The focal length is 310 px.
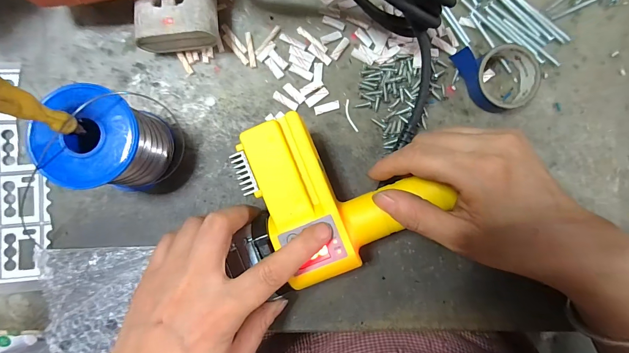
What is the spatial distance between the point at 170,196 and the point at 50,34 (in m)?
0.17

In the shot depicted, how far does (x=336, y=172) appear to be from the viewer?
26.0cm

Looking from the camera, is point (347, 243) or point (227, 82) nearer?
point (347, 243)

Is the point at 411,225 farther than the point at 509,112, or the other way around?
the point at 509,112

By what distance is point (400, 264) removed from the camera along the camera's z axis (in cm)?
25.8

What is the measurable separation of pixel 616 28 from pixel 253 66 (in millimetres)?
323

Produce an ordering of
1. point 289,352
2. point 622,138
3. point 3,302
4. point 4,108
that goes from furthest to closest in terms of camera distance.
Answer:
point 289,352
point 622,138
point 3,302
point 4,108

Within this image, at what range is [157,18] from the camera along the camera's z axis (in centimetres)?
23.2

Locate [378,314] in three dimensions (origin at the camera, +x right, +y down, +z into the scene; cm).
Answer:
(5.2, 11.2, 25.3)

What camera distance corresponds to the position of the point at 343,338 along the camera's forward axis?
14.53 inches

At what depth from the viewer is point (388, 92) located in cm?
26.4

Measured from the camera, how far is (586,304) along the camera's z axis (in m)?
0.19

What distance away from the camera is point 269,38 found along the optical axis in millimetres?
264

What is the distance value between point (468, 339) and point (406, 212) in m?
0.29

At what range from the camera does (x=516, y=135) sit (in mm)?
178

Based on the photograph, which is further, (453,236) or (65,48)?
(65,48)

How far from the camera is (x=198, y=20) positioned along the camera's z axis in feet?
0.75

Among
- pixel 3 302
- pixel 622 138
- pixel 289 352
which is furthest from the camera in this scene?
pixel 289 352

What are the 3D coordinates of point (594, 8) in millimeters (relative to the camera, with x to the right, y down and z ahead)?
(251, -151, 279)

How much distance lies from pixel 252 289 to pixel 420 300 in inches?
5.92

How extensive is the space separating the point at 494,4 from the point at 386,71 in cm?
11.5

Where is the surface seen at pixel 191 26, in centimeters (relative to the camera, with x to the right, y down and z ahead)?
(-9.0, -11.0, 22.9)

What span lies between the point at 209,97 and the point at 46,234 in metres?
0.17
